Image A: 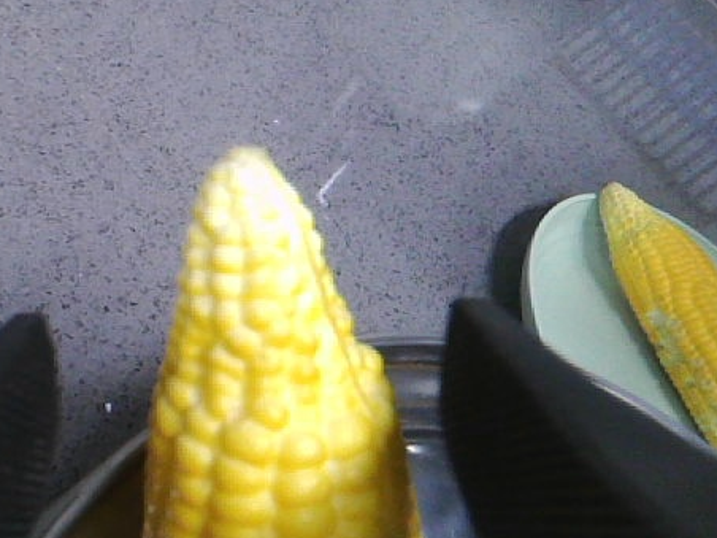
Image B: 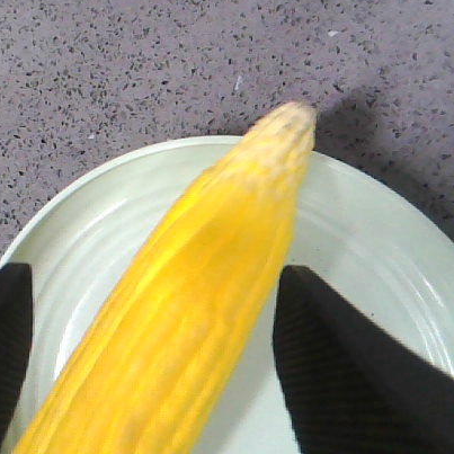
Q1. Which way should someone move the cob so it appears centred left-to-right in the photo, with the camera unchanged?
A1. right

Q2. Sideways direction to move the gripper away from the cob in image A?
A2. left

